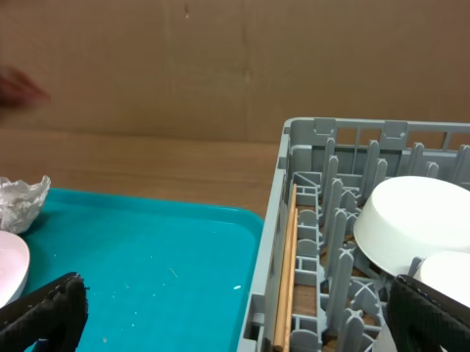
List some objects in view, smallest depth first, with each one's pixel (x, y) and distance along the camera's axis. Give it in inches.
wooden chopstick: [281, 315], 9.3 in
teal tray: [160, 276], 13.0 in

